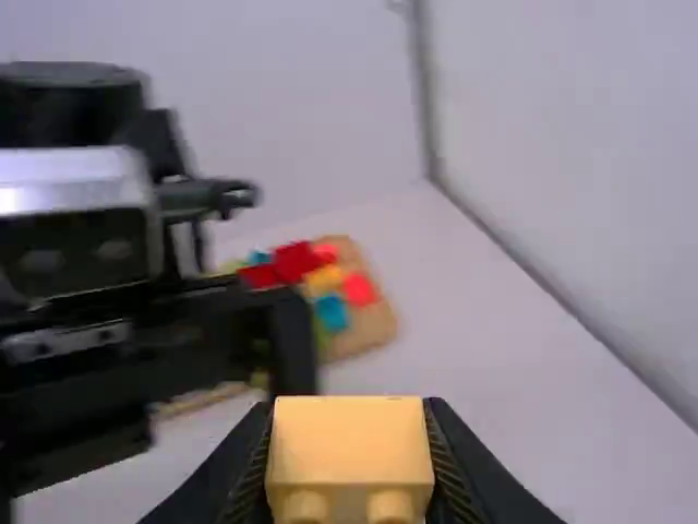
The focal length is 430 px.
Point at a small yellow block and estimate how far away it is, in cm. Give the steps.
Position in the image: (325, 278)
Edges: (307, 287), (343, 272)
Size in pixels = √((343 − 307)² + (287 − 272)²) = 39 px
Real size ≈ 5.5 cm
Depth = focal length × real size ÷ size in pixels = 430 × 5.5 ÷ 39 = 60.6 cm
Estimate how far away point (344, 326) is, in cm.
52.7
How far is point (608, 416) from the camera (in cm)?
37.4
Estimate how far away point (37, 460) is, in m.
0.156
